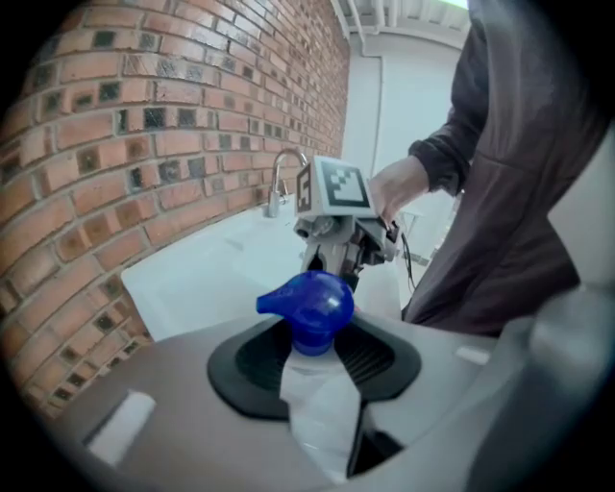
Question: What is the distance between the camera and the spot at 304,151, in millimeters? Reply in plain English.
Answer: From where the picture was taken, the spot at 304,151 is about 750 millimeters away.

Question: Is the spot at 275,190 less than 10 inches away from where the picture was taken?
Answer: no

